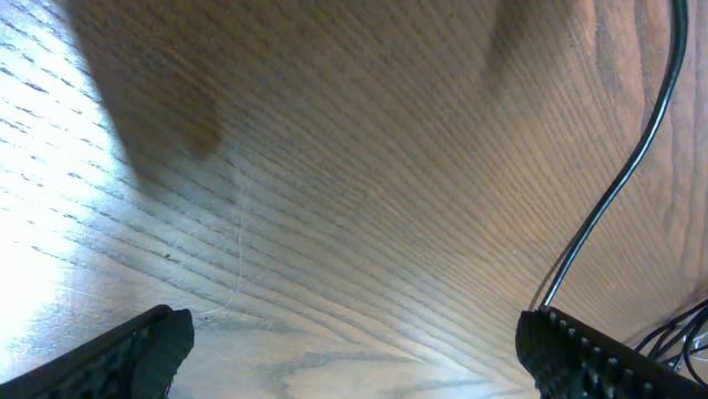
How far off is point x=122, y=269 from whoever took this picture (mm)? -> 127 millimetres
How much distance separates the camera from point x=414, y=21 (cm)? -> 11.4 centimetres
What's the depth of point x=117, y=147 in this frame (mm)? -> 105 millimetres
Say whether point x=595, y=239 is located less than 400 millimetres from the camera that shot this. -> Yep
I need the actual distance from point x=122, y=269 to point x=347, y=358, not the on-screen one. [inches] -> 5.3 inches
